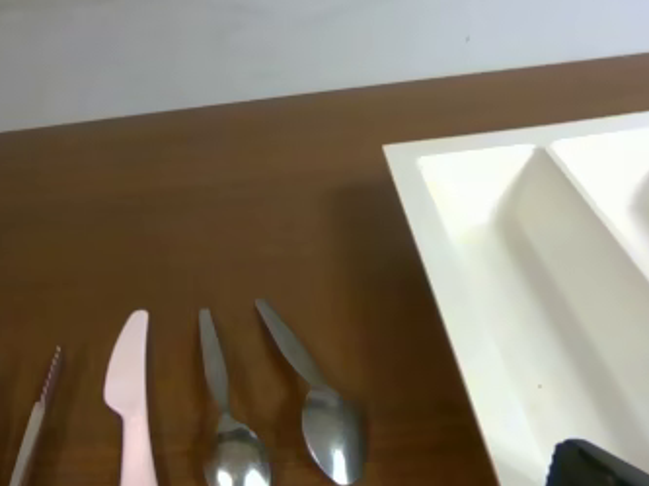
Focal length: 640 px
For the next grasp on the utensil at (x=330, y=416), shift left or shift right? right
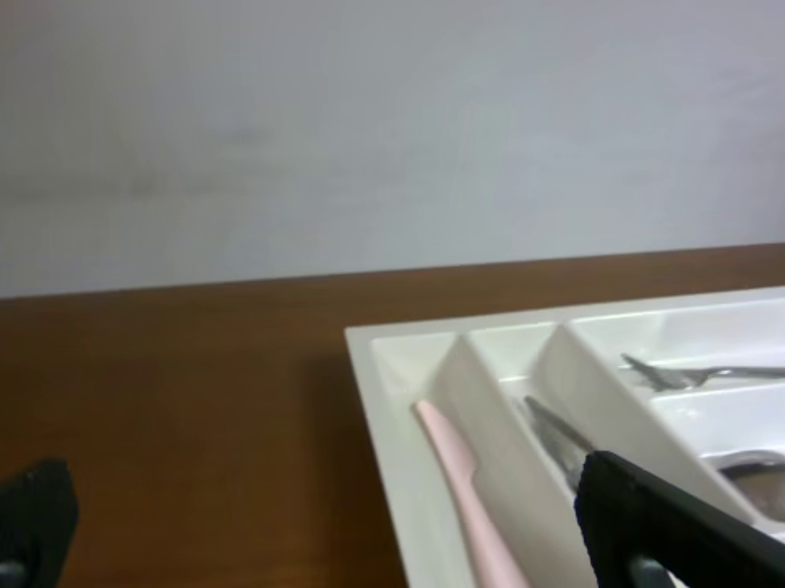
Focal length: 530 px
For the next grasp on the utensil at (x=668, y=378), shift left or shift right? right
